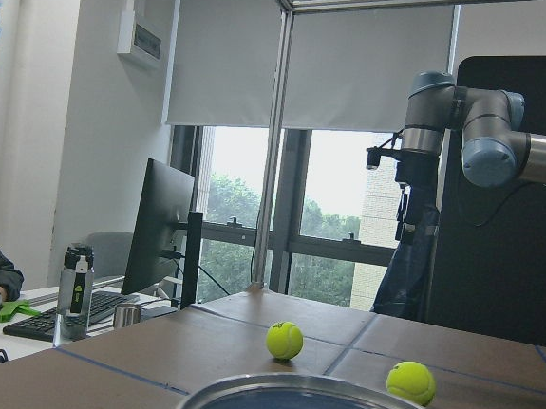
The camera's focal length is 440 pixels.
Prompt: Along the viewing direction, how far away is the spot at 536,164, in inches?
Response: 27.5 in.

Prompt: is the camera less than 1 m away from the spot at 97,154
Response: No.

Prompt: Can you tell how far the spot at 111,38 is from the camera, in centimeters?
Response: 241.0 cm.

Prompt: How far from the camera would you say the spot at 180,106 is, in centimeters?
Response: 289.6 cm.

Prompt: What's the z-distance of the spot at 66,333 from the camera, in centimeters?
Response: 93.7 cm.

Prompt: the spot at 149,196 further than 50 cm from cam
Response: Yes.

